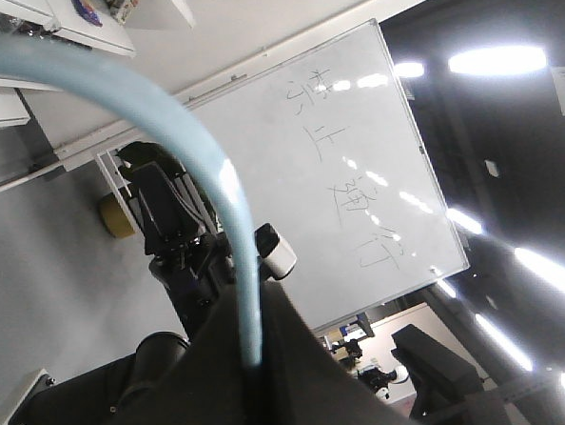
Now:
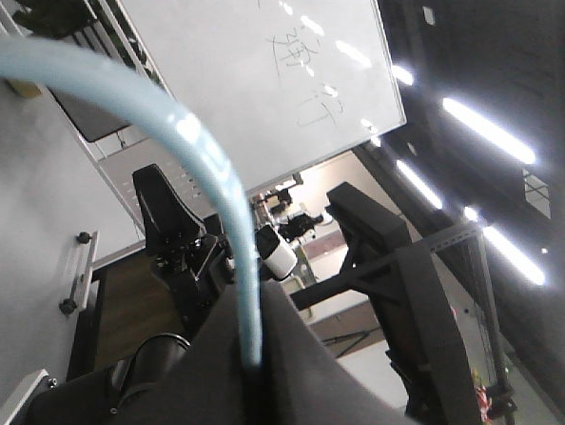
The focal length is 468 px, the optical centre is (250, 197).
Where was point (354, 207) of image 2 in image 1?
[421, 350]
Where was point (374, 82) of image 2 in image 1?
[433, 227]
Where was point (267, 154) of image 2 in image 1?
[331, 293]
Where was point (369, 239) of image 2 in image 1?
[438, 385]
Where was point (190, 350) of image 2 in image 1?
on the gripper
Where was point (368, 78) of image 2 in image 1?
[427, 223]
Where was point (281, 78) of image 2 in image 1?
[342, 222]
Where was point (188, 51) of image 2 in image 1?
[259, 198]
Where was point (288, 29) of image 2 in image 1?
[347, 179]
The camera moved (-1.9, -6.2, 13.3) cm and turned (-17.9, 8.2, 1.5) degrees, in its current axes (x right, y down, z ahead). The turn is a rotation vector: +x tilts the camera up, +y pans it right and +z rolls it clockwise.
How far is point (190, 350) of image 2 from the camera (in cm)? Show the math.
Match in image 1: it moves with the camera, so can't triangulate
Depth: about 8.4 cm
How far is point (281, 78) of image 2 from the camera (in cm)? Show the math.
Match in image 1: (342, 222)
Lens distortion: small
Corrected for the turn = (342, 222) rotated by (17.9, -8.2, -1.5) degrees = (274, 72)
Disparity in x = 274 - 281 = -7 px, too small to triangulate
Depth: about 187.8 cm
